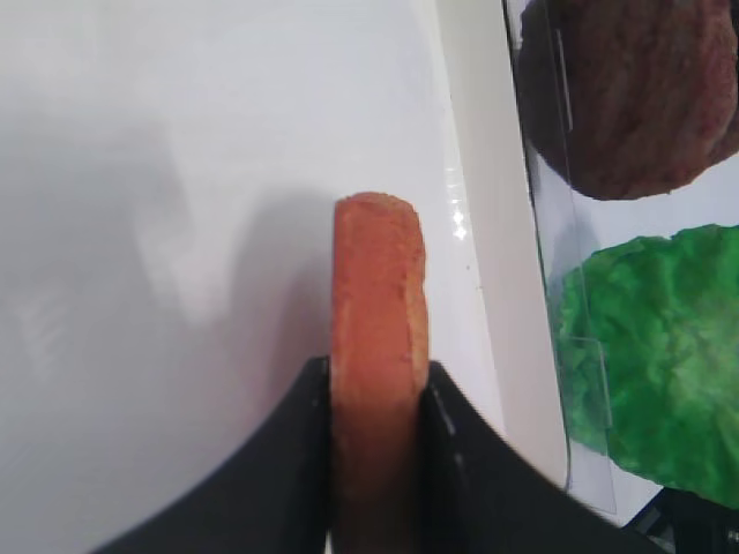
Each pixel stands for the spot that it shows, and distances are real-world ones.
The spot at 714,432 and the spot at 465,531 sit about 21.6 cm from each other.
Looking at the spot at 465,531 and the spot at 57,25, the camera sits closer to the spot at 465,531.
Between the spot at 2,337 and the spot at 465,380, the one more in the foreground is the spot at 2,337.
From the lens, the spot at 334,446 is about 9.3 cm away.
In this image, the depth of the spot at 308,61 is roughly 17.4 cm.
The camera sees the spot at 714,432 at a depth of 23.2 cm.
